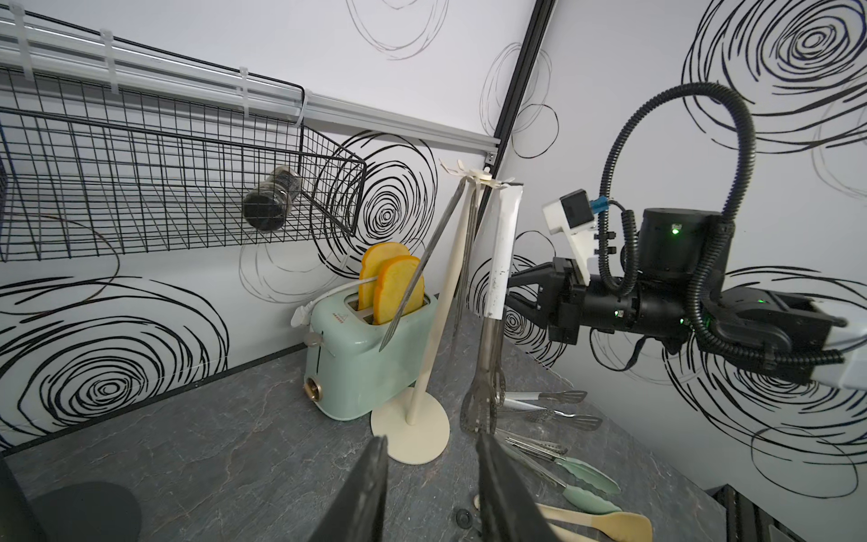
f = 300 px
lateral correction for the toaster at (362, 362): left
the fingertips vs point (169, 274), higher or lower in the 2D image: lower
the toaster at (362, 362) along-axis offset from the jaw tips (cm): 28
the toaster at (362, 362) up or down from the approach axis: down
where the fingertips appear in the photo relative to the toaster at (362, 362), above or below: below
